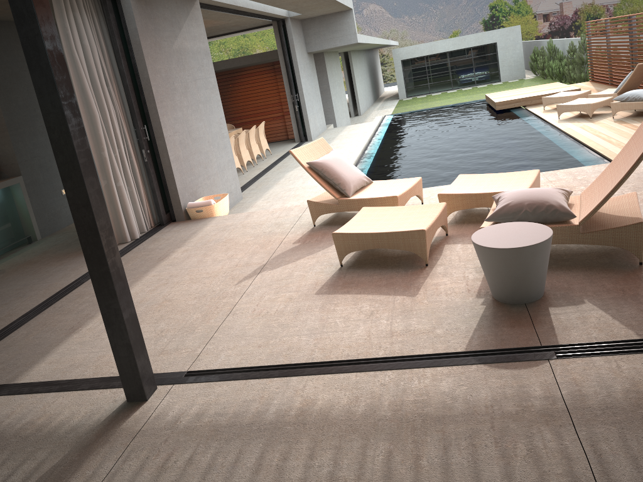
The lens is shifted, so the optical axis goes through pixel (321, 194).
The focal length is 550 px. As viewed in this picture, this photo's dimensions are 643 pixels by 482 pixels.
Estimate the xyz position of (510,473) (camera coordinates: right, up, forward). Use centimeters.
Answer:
(70, -103, 205)

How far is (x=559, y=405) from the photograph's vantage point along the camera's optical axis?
236cm

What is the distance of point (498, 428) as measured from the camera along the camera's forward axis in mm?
2292

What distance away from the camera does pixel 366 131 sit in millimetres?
14911

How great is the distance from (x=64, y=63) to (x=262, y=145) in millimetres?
10526

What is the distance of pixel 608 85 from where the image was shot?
1493 centimetres

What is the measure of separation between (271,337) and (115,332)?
0.98 metres

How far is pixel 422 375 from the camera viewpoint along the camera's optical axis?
276cm

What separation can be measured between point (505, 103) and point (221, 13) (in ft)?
23.8

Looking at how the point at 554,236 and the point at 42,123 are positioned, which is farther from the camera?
the point at 42,123

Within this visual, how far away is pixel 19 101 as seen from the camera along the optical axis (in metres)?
7.58

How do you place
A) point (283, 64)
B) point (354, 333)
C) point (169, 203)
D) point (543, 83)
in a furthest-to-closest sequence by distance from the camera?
point (543, 83) > point (283, 64) > point (169, 203) > point (354, 333)

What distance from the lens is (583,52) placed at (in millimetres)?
19869

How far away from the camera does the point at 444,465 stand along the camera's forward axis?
2149 mm

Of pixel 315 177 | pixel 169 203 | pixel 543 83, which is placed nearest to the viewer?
pixel 315 177

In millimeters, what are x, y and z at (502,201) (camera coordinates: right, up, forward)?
(1301, -53, 3984)

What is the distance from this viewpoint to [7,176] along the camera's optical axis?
24.5 ft

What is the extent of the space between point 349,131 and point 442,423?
13497mm

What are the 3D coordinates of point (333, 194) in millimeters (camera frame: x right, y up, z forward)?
(116, 2, 5561)

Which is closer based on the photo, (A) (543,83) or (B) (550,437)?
(B) (550,437)

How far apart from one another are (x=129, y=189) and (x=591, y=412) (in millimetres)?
5673

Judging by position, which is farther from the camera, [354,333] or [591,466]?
[354,333]

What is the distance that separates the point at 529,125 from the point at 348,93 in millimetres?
15176
